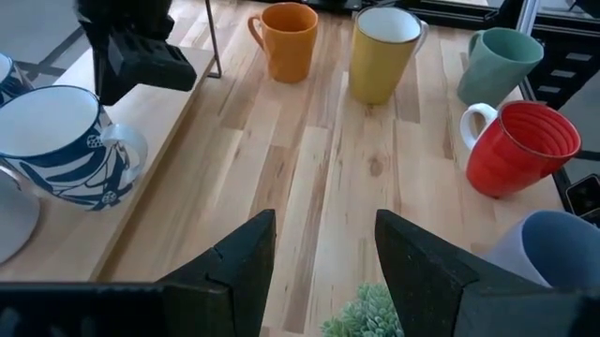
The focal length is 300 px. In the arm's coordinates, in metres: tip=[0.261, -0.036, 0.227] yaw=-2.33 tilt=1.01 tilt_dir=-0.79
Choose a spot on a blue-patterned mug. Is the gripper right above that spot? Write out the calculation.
Blue-patterned mug: at (57, 145)
Where the gripper would land: below the image
Error right in the image ≈ -0.203 m
Error up in the image ≈ 0.112 m
Image right, in the arm's axes = (cos(yaw), sin(yaw)) = (cos(-2.33), sin(-2.33)) = (-0.688, -0.725)
Image up, in the arm's axes = (-sin(yaw), cos(yaw)) = (0.725, -0.688)
Move = error right · image right + error up · image up = -0.203 · (-0.688, -0.725) + 0.112 · (0.725, -0.688) = (0.221, 0.070) m
Target = tip + move = (0.261, -0.036) + (0.221, 0.070) = (0.482, 0.034) m
Length of the move = √(0.221² + 0.070²) = 0.232 m
Lined up (within 0.02 m)? 0.232 ≥ 0.02, so no
